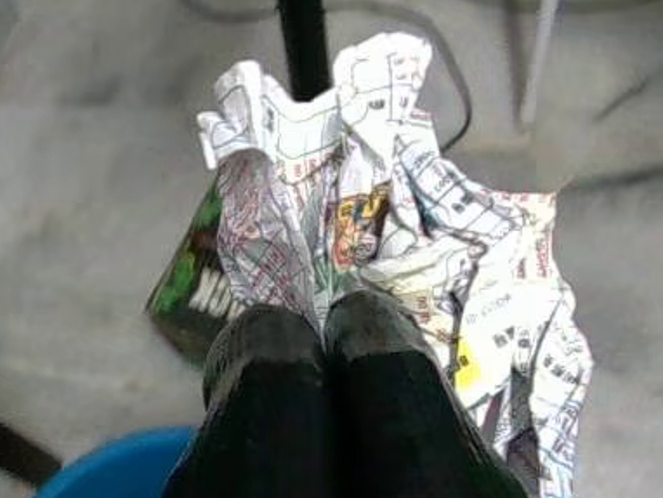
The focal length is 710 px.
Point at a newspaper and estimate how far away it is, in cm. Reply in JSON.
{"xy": [341, 195], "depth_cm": 11.2}
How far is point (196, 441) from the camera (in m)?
0.07
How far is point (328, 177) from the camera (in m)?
0.11
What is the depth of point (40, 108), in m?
1.01
